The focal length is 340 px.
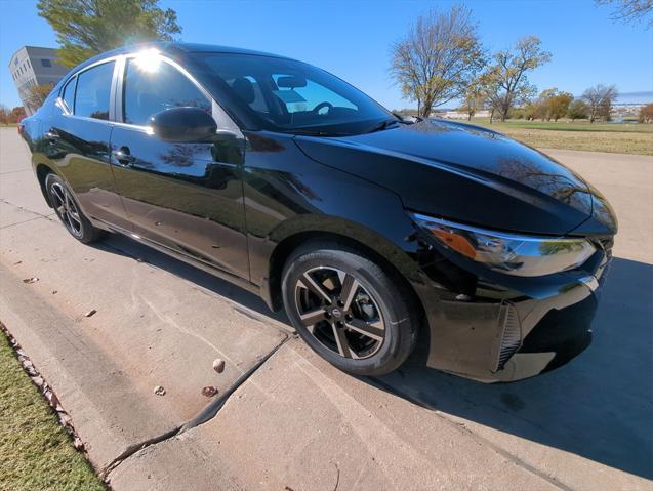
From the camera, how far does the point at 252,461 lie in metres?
1.42

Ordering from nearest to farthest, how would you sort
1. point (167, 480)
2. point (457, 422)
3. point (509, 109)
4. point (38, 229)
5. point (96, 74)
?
1. point (167, 480)
2. point (457, 422)
3. point (96, 74)
4. point (38, 229)
5. point (509, 109)

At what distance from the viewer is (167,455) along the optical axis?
56.7 inches

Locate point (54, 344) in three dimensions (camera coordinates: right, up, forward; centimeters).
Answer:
(-164, -60, 206)

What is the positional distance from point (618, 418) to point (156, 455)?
2.09 m

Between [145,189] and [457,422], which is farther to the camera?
[145,189]

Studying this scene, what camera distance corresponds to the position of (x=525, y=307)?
1285 mm

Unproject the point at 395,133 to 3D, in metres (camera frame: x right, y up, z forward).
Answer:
(0.40, 0.64, 1.97)

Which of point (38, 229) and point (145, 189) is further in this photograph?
point (38, 229)

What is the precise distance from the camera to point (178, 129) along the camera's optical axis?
67.0 inches

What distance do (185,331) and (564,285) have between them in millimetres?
2055

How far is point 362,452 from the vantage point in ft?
4.76

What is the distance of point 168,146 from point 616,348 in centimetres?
291

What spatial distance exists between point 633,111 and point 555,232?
3755 inches

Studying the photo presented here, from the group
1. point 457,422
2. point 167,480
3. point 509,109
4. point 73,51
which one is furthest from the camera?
point 509,109

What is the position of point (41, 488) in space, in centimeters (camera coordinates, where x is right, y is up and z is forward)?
(-107, -92, 129)

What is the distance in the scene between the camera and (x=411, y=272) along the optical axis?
4.52 ft

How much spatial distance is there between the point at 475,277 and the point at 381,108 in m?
1.93

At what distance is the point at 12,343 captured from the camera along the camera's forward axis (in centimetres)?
208

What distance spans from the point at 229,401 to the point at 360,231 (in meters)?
1.08

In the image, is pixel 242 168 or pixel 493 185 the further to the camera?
pixel 242 168

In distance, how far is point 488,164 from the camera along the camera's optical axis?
160 centimetres

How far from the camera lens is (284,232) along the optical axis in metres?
1.68
